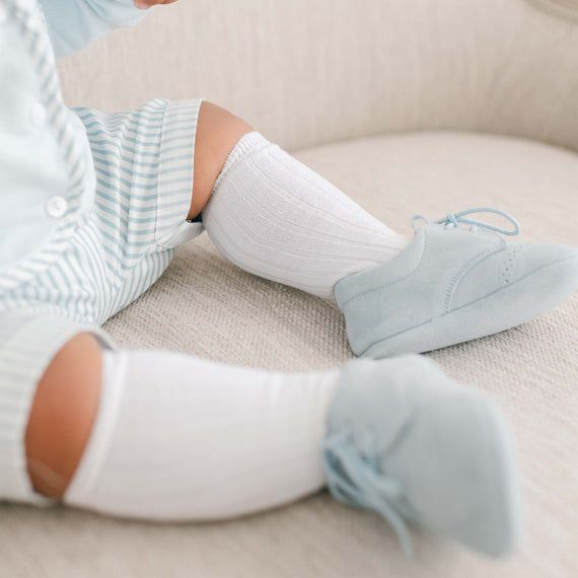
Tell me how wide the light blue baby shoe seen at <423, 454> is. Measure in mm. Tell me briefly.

My estimate is 70 mm.

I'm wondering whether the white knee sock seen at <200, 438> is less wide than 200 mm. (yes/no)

Yes

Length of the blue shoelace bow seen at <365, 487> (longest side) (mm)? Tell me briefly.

I'd say 66 mm.

